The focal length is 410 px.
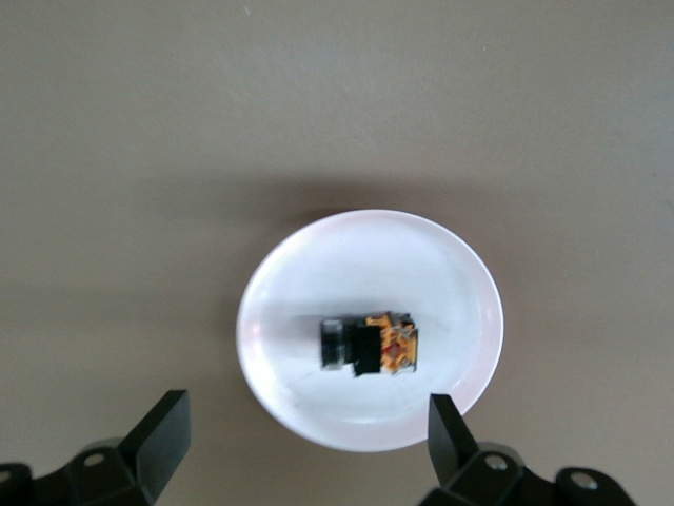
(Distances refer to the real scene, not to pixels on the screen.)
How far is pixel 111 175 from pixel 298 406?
0.690 feet

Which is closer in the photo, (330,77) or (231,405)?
(330,77)

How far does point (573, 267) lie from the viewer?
0.29 m

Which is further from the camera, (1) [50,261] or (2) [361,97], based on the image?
(1) [50,261]

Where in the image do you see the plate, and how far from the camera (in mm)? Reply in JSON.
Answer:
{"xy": [369, 265], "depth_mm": 288}

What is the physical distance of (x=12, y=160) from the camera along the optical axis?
266mm

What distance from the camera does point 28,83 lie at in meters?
0.25

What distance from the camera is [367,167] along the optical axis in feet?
0.89

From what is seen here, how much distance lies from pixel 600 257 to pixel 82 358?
0.39 meters

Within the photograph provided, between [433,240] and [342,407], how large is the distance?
147 millimetres

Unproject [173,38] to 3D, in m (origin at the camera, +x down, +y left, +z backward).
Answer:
(-0.133, 0.103, -0.249)

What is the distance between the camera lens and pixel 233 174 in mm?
272

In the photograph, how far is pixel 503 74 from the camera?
0.26 meters

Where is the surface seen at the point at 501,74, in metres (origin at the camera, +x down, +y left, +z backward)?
(-0.115, -0.104, -0.258)

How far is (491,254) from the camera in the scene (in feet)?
0.95

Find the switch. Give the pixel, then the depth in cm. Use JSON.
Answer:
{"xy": [371, 344], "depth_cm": 27.4}

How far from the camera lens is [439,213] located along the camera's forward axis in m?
0.28

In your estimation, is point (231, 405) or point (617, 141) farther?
point (231, 405)

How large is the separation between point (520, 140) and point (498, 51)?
58mm
